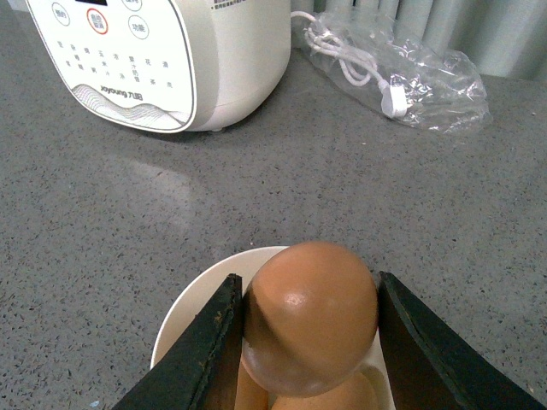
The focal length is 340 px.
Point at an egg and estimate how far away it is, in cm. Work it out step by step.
Location: (310, 302)
Endpoints: (245, 317), (377, 321)
Apparent size = sqrt((377 - 245)**2 + (321 - 317)**2) = 132 px
Real size ~ 3.6 cm
Depth = focal length * real size / apparent size = 340 * 3.6 / 132 = 9.3 cm
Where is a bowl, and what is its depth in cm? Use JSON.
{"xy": [244, 264], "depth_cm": 19.0}
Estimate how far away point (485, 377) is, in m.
0.062
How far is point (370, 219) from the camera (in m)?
0.272
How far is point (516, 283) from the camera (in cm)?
23.3
